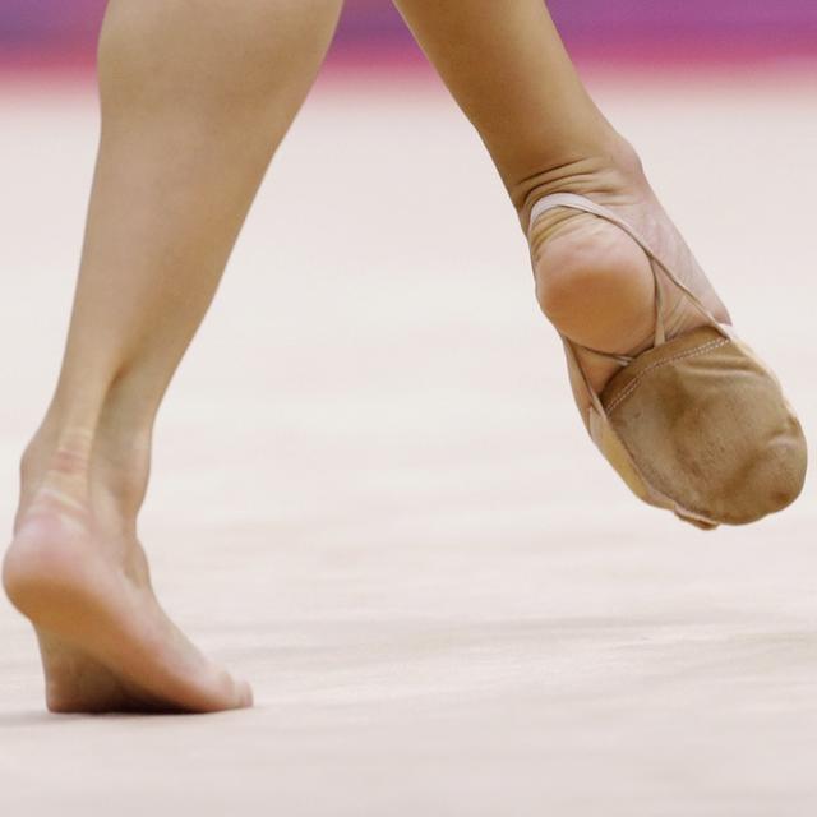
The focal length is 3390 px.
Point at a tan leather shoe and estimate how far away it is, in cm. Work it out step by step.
Location: (691, 412)
Endpoints: (545, 198), (762, 515)
Apparent size = sqrt((762 - 545)^2 + (515 - 198)^2) = 384 px
Real size ≈ 18.0 cm
Depth = focal length * real size / apparent size = 3390 * 18.0 / 384 = 158.9 cm
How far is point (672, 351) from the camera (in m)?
1.58
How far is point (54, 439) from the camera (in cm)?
133.5
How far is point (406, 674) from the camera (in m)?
1.44
